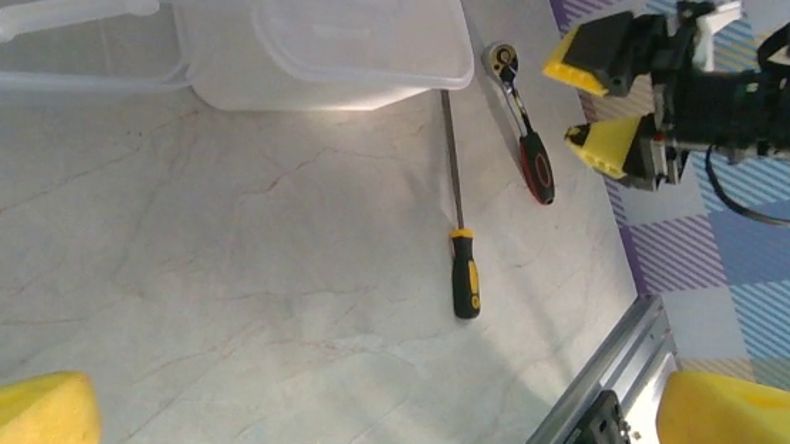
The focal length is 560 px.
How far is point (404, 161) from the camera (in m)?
0.375
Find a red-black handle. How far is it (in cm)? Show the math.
Position in the image: (534, 158)
Opposite edges: (528, 134), (545, 204)
Size in the image = sqrt((545 - 528)**2 + (204 - 134)**2) = 72 px
Real size ~ 6.5 cm
Depth = focal length * real size / size in the image = 560 * 6.5 / 72 = 50.6 cm
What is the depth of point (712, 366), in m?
0.668
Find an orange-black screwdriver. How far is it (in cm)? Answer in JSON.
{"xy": [464, 276], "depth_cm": 38.1}
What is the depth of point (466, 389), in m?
0.374
